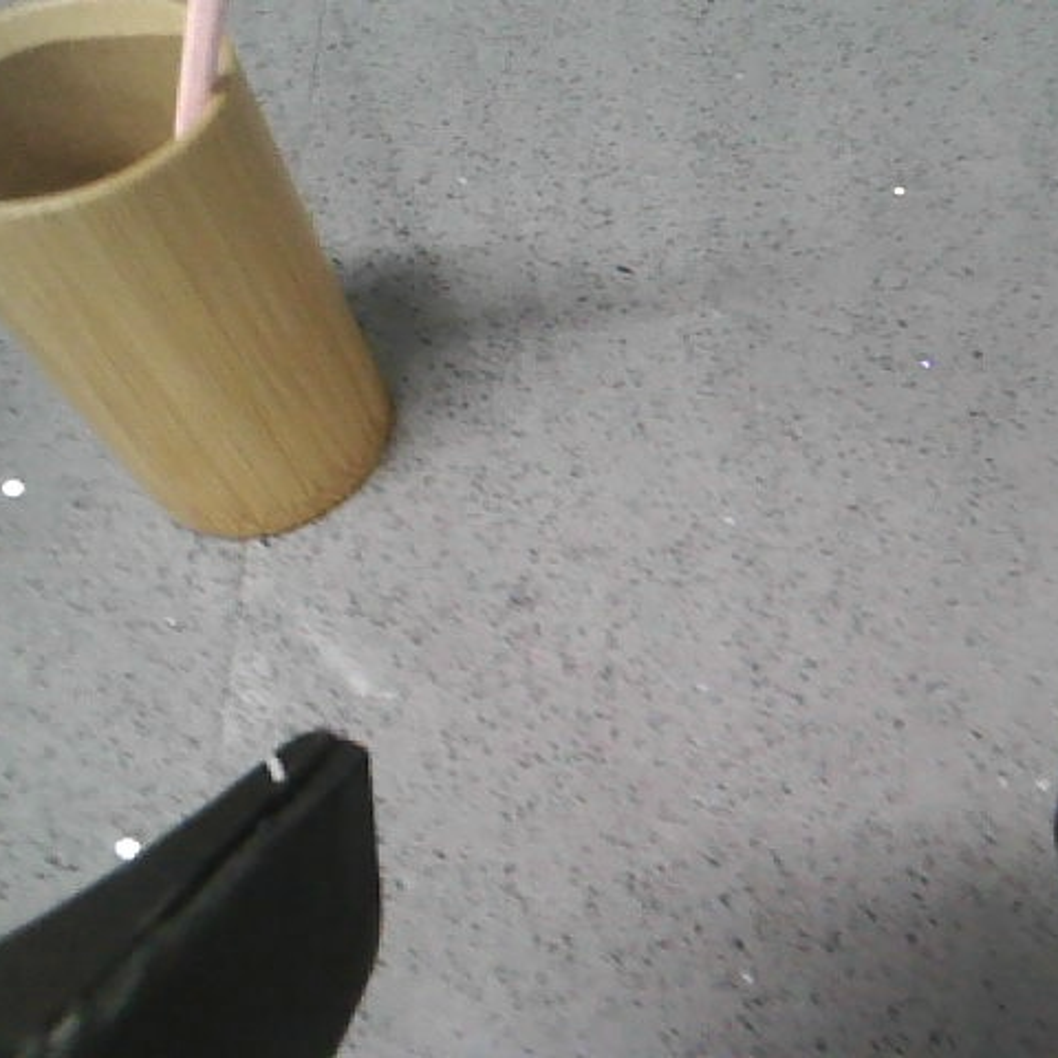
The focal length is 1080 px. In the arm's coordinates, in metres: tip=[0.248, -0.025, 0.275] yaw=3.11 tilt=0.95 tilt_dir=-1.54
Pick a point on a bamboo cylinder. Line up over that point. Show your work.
Bamboo cylinder: at (186, 309)
Where the gripper would land: (780, 1034)
Gap right in the picture ≈ -0.130 m
Gap up in the picture ≈ 0.146 m
Picture right, in the arm's axes = (cos(yaw), sin(yaw)) = (cos(3.11), sin(3.11)) = (-1.000, 0.032)
Picture up, in the arm's axes = (-sin(yaw), cos(yaw)) = (-0.032, -1.000)
Move = gap right × picture right + gap up × picture up = -0.130 × (-1.000, 0.032) + 0.146 × (-0.032, -1.000) = (0.125, -0.150) m
Target = tip + move = (0.248, -0.025) + (0.125, -0.150) = (0.373, -0.175) m
Distance to move = √(0.125² + (-0.150)²) = 0.195 m
Already lined up (within 0.02 m)? 0.195 ≥ 0.02, so no
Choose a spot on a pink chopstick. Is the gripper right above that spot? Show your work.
Pink chopstick: at (203, 62)
Where the gripper would land: (780, 1034)
Gap right in the picture ≈ -0.112 m
Gap up in the picture ≈ 0.178 m
Picture right, in the arm's axes = (cos(yaw), sin(yaw)) = (cos(3.11), sin(3.11)) = (-1.000, 0.032)
Picture up, in the arm's axes = (-sin(yaw), cos(yaw)) = (-0.032, -1.000)
Move = gap right × picture right + gap up × picture up = -0.112 × (-1.000, 0.032) + 0.178 × (-0.032, -1.000) = (0.106, -0.182) m
Target = tip + move = (0.248, -0.025) + (0.106, -0.182) = (0.354, -0.207) m
Distance to move = √(0.106² + (-0.182)²) = 0.211 m
Lined up (within 0.02 m)? 0.211 ≥ 0.02, so no
